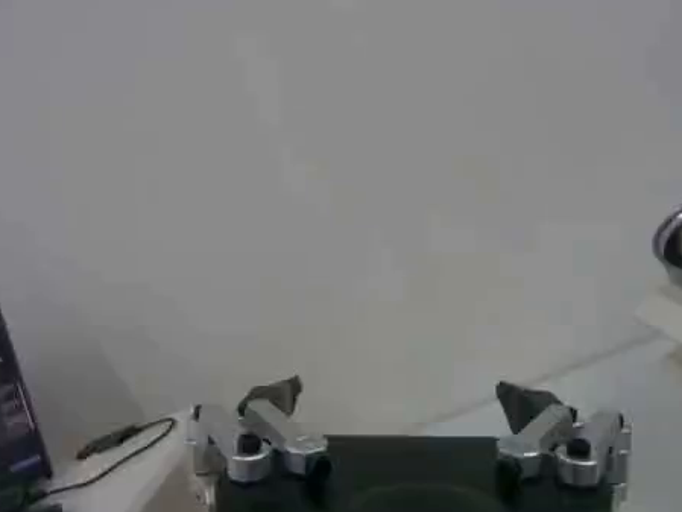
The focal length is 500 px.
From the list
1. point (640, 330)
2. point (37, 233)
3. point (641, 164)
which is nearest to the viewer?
point (641, 164)

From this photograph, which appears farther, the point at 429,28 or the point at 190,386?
the point at 190,386

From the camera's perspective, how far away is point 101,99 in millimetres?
723

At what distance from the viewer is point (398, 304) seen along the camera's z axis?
733 mm

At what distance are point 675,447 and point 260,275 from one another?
56.2 centimetres

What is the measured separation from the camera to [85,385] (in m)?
0.848

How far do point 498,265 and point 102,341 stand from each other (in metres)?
0.629

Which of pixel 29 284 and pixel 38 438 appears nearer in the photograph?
pixel 38 438

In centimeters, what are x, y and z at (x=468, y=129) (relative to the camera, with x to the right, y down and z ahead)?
(16.9, -16.6, 65.4)

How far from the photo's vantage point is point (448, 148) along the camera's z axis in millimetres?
664

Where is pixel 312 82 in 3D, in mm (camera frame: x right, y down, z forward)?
(-37, -229, 670)

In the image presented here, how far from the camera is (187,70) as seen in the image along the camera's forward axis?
2.273 feet

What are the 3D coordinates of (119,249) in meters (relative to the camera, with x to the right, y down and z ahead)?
(-0.333, -0.009, 0.781)

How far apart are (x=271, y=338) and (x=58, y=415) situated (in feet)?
1.334

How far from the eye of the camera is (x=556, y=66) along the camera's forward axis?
615 millimetres

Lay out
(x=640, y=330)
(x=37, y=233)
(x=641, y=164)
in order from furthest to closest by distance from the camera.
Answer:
1. (x=37, y=233)
2. (x=640, y=330)
3. (x=641, y=164)

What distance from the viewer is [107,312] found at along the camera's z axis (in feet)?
2.659

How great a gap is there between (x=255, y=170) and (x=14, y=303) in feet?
1.508

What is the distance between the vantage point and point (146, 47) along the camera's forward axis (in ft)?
2.274

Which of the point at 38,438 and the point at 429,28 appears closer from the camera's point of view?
the point at 429,28

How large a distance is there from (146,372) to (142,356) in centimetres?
2.9

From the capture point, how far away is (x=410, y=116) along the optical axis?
2.172 feet

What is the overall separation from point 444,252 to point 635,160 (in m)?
0.276
